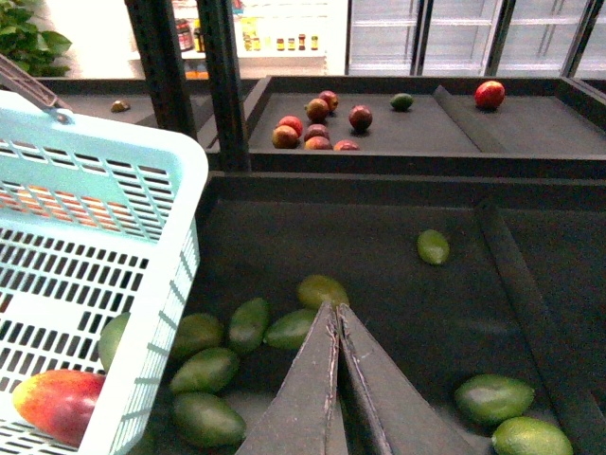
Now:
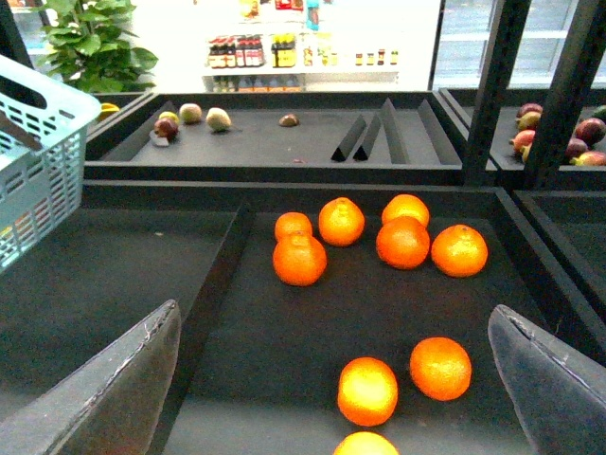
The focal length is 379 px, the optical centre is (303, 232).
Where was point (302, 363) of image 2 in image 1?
hidden
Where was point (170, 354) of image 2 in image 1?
on the gripper
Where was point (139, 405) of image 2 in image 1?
on the gripper
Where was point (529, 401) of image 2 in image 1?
on the gripper
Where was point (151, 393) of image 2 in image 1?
on the gripper
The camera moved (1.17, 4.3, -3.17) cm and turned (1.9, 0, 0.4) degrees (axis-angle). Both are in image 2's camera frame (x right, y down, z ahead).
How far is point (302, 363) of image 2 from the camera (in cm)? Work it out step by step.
In image 1: hidden, so can't triangulate
Depth by eye ~ 57.1 cm
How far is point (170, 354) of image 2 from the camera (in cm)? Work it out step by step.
In image 1: it moves with the camera, so can't triangulate
Depth by eye ~ 9.2 cm
